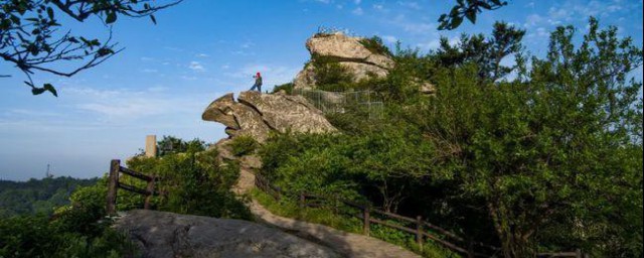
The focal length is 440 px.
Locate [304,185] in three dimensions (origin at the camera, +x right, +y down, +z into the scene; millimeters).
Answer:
(-782, 2524, 19422)

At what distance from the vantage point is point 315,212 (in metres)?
17.0

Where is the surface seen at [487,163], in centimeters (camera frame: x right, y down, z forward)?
(403, 84, 1064)

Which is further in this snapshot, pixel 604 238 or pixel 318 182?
pixel 318 182

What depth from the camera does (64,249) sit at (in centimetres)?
685

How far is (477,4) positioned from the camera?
304 cm

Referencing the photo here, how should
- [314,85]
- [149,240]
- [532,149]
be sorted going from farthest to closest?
1. [314,85]
2. [532,149]
3. [149,240]

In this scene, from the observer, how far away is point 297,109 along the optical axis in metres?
32.8

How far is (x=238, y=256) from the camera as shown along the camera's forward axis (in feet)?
26.3

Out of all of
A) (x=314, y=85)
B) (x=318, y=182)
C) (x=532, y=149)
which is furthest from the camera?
(x=314, y=85)

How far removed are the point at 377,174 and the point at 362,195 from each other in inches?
135

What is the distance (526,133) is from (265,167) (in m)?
19.9

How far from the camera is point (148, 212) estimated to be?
9539 mm

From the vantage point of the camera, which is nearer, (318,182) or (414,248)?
(414,248)

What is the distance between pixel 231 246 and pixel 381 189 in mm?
10159

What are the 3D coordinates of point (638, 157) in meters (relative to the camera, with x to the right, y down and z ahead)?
(6.08, 0.55, 8.40)

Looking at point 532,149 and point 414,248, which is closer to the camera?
point 532,149

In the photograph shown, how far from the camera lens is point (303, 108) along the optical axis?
32.8 metres

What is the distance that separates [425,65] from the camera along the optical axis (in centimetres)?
3797

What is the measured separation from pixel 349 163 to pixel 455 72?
20.0 feet

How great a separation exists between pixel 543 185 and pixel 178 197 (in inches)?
367

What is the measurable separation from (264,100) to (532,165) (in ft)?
83.0

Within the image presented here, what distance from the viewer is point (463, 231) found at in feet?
52.7
